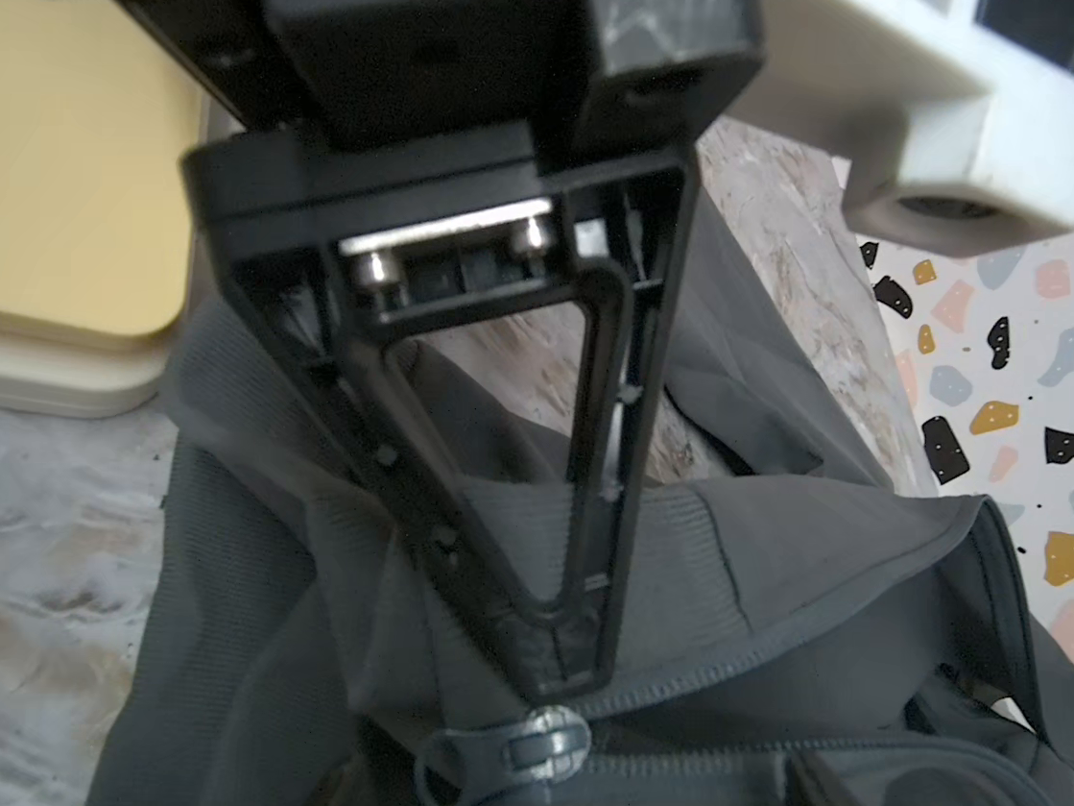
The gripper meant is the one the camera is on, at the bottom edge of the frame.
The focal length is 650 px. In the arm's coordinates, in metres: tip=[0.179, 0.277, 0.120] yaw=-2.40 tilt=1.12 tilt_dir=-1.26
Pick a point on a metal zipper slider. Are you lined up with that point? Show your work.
Metal zipper slider: at (532, 750)
Spot straight below the gripper: (545, 787)
Error right in the picture: about -0.002 m
Error up in the picture: about 0.004 m
Picture right, in the arm's axes = (cos(yaw), sin(yaw)) = (cos(-2.40), sin(-2.40)) = (-0.737, -0.675)
Picture up, in the arm's axes = (-sin(yaw), cos(yaw)) = (0.675, -0.737)
Move = error right * picture right + error up * picture up = -0.002 * (-0.737, -0.675) + 0.004 * (0.675, -0.737) = (0.004, -0.002) m
New position = tip + move = (0.179, 0.277) + (0.004, -0.002) = (0.183, 0.275) m
Distance to move = sqrt(0.004^2 + (-0.002)^2) = 0.004 m
Lined up (within 0.02 m)? 0.004 < 0.02, so yes
